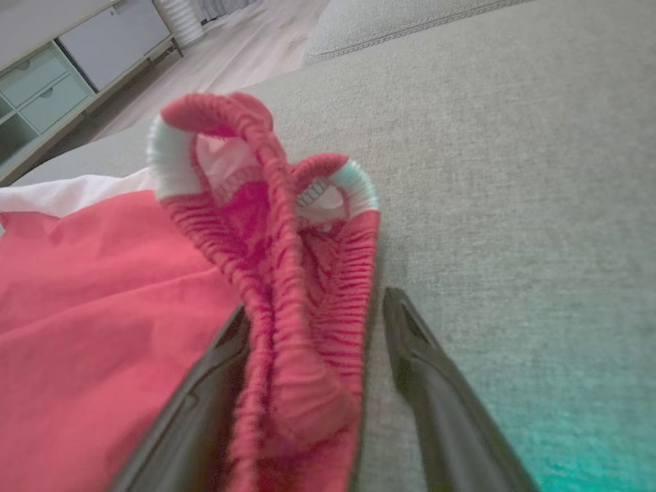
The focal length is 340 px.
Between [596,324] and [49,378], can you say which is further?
[49,378]

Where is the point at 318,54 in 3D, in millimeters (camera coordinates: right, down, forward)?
(-13, -256, 470)

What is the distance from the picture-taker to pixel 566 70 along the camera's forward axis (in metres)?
0.147

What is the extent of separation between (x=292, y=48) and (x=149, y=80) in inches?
53.52

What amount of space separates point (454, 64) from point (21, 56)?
2.315 meters

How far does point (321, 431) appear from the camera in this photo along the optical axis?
0.072 metres

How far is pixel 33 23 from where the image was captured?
6.476 feet

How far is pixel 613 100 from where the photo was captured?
0.124m

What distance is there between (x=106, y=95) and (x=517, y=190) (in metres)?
2.620

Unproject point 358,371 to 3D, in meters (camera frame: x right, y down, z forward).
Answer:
(0.008, 0.032, 0.084)

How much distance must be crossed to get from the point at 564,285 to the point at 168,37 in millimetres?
3193

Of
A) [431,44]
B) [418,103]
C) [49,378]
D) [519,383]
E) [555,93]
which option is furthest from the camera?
[431,44]

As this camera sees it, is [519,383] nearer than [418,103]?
Yes

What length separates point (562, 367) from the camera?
0.074 meters

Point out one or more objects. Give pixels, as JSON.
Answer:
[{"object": "stretchy waistband", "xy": [291, 273]}]

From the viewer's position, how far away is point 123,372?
98mm

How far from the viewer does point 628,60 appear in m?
0.139

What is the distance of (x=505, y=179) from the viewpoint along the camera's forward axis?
115mm
